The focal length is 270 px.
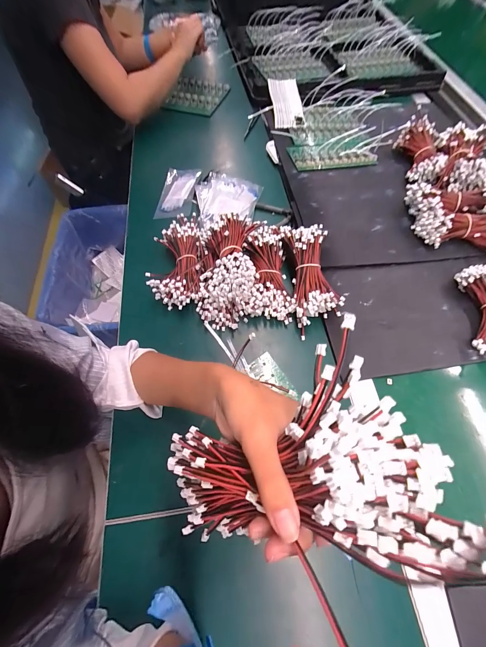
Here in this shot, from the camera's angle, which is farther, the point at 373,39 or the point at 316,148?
the point at 373,39

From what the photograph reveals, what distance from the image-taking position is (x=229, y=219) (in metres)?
0.456

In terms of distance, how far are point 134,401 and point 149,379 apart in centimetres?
3.2

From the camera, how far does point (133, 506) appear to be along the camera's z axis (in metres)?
0.351

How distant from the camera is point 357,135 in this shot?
0.583 meters

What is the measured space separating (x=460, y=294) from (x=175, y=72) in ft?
2.672

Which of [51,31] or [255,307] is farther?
[51,31]

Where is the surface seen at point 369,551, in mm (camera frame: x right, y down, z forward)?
(57, 102, 121)

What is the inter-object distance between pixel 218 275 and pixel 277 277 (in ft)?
0.349

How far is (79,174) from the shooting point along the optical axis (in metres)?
0.770

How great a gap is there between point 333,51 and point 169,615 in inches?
46.19

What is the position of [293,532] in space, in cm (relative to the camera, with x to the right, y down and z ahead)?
(2.6, 10.7, 13.8)

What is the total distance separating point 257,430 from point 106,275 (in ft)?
2.819

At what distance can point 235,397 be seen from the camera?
0.191 m

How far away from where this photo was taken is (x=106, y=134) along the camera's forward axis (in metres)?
0.733

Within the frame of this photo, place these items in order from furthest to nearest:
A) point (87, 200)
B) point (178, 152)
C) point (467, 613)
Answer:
point (87, 200) → point (178, 152) → point (467, 613)

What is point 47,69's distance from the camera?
2.017 ft

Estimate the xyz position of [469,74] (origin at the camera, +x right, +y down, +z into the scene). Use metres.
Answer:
(0.966, -1.062, 1.155)

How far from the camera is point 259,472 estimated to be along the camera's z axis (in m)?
0.150

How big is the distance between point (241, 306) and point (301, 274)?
11.2 cm

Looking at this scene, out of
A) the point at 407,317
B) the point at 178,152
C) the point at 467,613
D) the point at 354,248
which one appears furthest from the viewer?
the point at 178,152

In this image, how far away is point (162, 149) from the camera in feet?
2.490

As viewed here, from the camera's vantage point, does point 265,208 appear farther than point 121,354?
Yes
